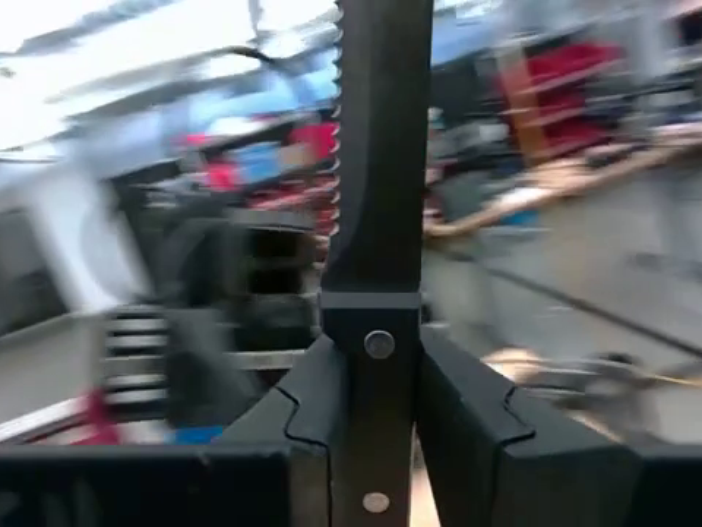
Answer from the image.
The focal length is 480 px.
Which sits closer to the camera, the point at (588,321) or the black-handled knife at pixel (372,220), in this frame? black-handled knife at pixel (372,220)
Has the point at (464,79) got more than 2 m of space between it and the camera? Yes
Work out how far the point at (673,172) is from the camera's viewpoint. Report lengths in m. 2.70
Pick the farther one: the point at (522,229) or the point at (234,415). point at (522,229)
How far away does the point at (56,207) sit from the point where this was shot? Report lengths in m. 4.20
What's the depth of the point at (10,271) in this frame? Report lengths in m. 4.26
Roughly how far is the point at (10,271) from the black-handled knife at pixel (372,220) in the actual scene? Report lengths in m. 5.25
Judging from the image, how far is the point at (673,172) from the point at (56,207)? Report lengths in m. 4.74
